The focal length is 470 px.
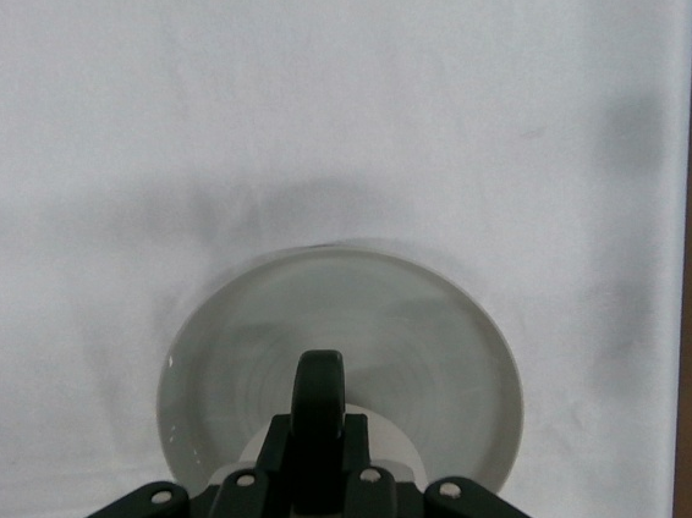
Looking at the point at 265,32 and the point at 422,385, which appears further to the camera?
the point at 422,385

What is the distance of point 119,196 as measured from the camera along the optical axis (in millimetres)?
230

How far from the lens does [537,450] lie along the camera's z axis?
0.26 metres

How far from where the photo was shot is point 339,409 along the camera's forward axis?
0.14 metres

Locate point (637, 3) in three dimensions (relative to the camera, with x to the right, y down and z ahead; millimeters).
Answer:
(128, -113, 208)

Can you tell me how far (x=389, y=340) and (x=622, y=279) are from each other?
0.12 metres

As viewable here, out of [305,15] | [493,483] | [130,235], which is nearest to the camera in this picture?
[305,15]

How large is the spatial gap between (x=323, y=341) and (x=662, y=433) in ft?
0.63

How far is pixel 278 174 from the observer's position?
8.92 inches

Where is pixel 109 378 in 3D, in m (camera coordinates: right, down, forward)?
(-0.127, 0.064, 0.252)

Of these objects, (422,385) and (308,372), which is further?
(422,385)

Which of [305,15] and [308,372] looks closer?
[308,372]

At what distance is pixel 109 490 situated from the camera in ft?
0.88

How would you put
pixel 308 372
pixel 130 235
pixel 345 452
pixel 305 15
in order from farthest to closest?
pixel 130 235 > pixel 305 15 > pixel 308 372 > pixel 345 452

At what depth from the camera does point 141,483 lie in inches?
10.48

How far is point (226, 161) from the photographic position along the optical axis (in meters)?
0.23

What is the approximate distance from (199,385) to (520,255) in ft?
0.57

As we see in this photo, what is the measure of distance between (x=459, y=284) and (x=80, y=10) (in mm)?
216

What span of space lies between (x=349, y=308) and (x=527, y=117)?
12.3cm

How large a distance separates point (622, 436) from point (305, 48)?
0.856 ft

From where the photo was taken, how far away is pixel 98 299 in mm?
242

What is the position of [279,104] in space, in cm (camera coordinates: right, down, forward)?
(-3.1, -7.1, 22.0)

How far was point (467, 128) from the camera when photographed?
22.1 cm
